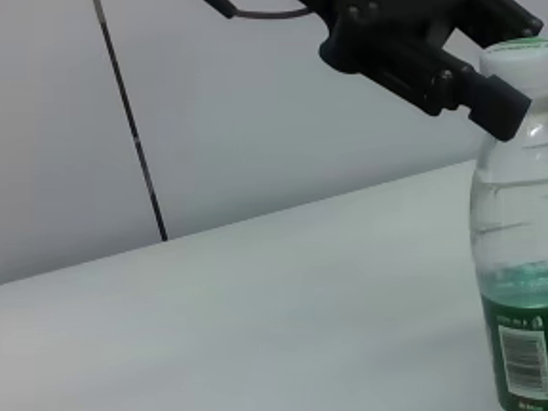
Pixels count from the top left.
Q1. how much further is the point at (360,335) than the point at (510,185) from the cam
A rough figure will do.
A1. 9 inches

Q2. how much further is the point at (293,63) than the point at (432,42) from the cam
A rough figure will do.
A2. 17 inches

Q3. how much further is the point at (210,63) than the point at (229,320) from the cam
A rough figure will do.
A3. 5 inches

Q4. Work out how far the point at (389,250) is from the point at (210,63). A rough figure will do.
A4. 8 inches

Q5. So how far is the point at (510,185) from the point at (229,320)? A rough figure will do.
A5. 13 inches

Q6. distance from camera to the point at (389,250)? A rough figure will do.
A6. 31 inches

